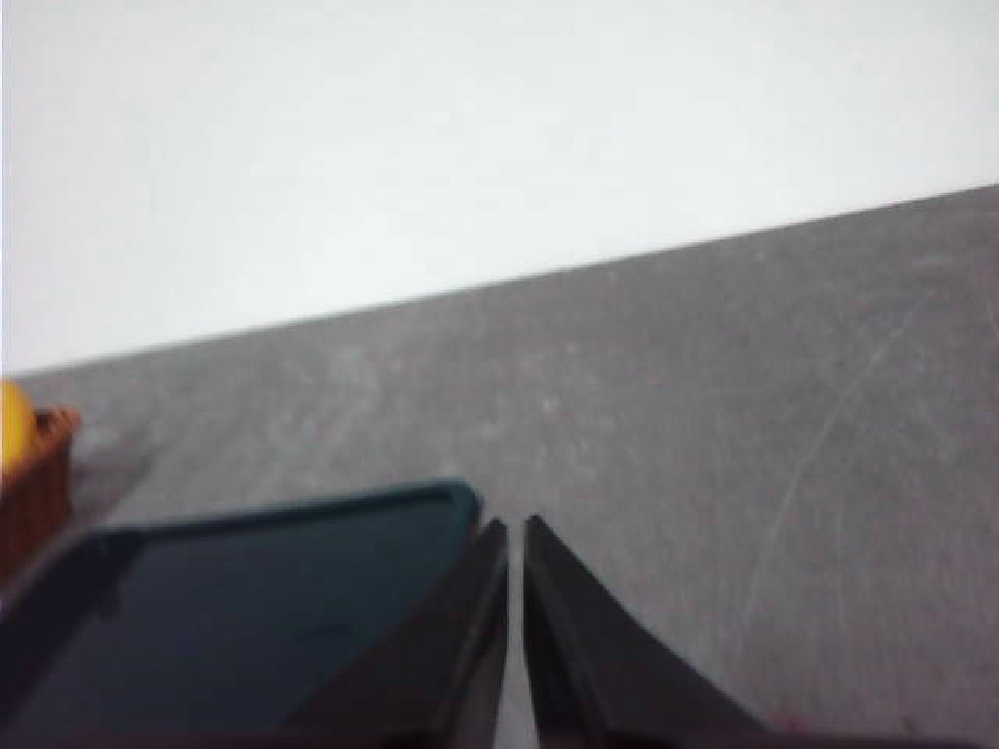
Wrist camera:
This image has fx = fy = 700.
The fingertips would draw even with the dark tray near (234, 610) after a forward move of 19.0 centimeters.
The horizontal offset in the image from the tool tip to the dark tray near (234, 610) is 14.2 centimeters left.
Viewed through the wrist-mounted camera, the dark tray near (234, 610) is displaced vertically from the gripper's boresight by 17.3 centimeters down.
